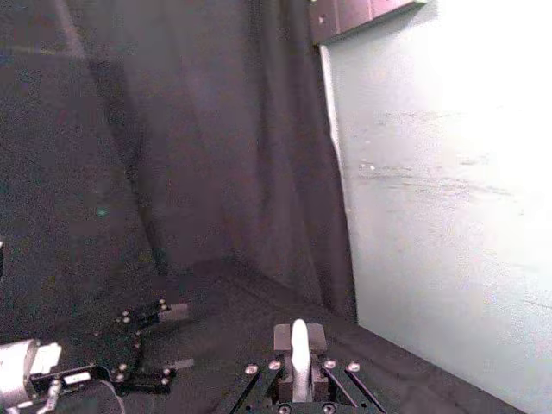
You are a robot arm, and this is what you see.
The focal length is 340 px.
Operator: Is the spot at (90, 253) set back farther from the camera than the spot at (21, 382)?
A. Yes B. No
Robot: A
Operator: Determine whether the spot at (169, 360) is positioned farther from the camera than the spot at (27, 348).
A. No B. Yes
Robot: B
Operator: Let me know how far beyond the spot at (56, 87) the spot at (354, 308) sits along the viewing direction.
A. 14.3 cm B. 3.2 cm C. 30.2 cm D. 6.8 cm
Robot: C
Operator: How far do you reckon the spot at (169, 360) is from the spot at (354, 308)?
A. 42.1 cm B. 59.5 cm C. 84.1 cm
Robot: B
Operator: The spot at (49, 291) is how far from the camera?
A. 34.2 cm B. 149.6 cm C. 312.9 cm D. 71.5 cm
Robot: D
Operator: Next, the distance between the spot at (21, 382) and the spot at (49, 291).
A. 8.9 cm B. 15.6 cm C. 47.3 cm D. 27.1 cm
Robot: C
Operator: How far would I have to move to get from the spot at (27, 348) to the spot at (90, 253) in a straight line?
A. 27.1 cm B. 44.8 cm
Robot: B
